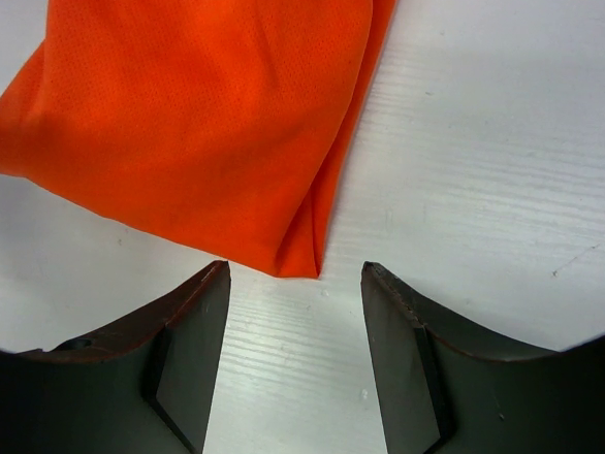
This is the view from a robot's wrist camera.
Query: What's the sideways correction so the jaws line up with the cloth near (186, 102) (centimeters)? Number only. Positive means right.
Result: -4.0
Query: what's the forward distance to the cloth near (186, 102) from the fingertips along the gripper's pointing direction
[centimeters] Number only.
Result: 4.7
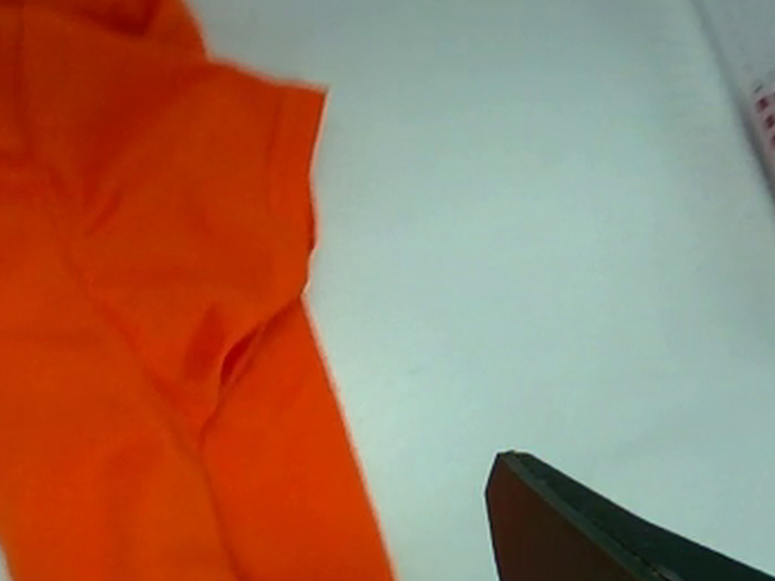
Query: What's the sideways correction so the jaws line up with the orange cloth near (74, 194) (centimeters)? Number only. Use signs: + is right.
Result: -6.7
Query: what's the forward distance to the orange cloth near (74, 194) from the fingertips along the gripper's pointing direction
[centimeters] Number only.
Result: 17.9
